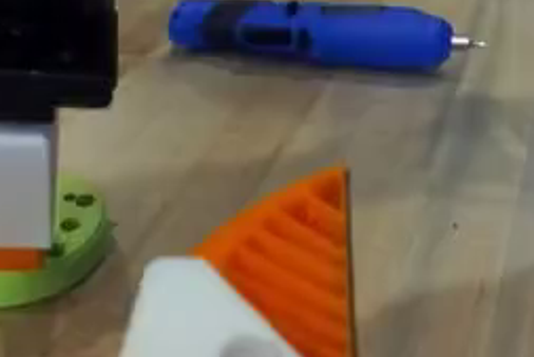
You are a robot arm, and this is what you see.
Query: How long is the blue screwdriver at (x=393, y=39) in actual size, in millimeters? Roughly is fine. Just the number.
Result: 241
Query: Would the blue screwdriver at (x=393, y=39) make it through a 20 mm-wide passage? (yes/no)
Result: no
